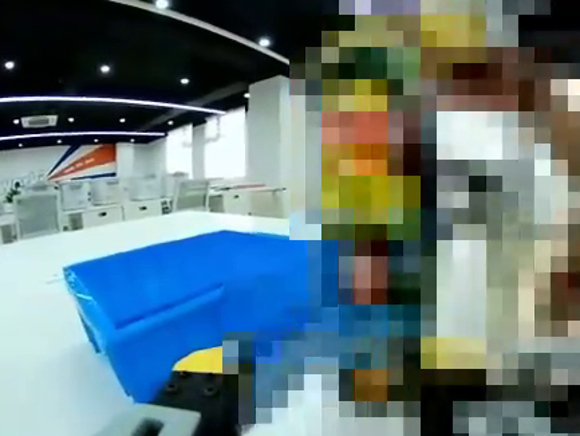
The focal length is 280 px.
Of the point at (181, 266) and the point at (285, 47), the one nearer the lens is the point at (181, 266).
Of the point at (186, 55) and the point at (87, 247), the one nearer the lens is the point at (87, 247).
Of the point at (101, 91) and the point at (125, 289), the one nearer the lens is the point at (125, 289).
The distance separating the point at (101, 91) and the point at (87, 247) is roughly 471.3 cm.
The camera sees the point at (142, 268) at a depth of 26.8 cm.
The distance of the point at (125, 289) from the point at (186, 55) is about 406.1 cm.
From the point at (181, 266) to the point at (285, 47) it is 380.4 cm.
